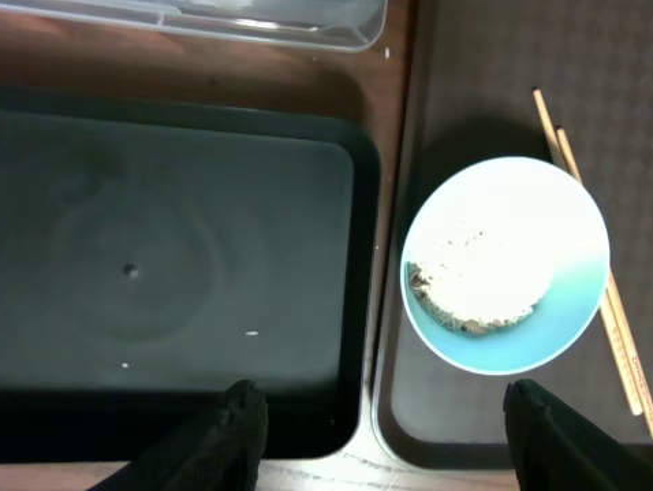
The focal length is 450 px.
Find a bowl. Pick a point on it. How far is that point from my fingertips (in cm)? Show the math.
Where the fingertips would meet: pixel (377, 403), depth ≈ 9.5 cm
Bowl: pixel (519, 189), depth ≈ 25.5 cm
Forward = object depth − fingertip depth = 25.5 − 9.5 = 16.0 cm
Right of the fingertips ≈ 8.0 cm
Down from the fingertips ≈ -6.6 cm
Straight-line distance = √(forward² + right² + down²) = √(16.0² + 8.0² + (-6.6)²) = 19.1 cm
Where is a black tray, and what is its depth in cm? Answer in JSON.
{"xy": [155, 231], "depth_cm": 25.3}
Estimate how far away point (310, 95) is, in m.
0.255
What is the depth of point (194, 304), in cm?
26.2
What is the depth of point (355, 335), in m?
0.272
